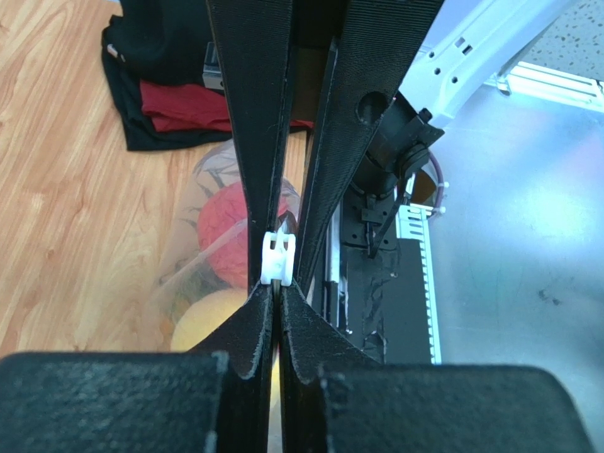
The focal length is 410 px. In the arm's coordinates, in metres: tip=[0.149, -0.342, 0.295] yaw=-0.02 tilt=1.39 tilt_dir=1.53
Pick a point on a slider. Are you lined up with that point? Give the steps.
Slider: at (275, 257)
Going straight down, the gripper lands at: (277, 282)
Error right in the image ≈ -0.004 m
Error up in the image ≈ 0.000 m
Image right, in the arm's axes = (cos(yaw), sin(yaw)) = (cos(-0.02), sin(-0.02)) = (1.000, -0.020)
Image up, in the arm's axes = (-sin(yaw), cos(yaw)) = (0.020, 1.000)
Move = error right × image right + error up × image up = -0.004 × (1.000, -0.020) + 0.000 × (0.020, 1.000) = (-0.004, 0.000) m
Goal = tip + move = (0.149, -0.342) + (-0.004, 0.000) = (0.145, -0.342) m
Distance to move = √((-0.004)² + 0.000²) = 0.004 m
Lined up (within 0.02 m)? 0.004 < 0.02, so yes
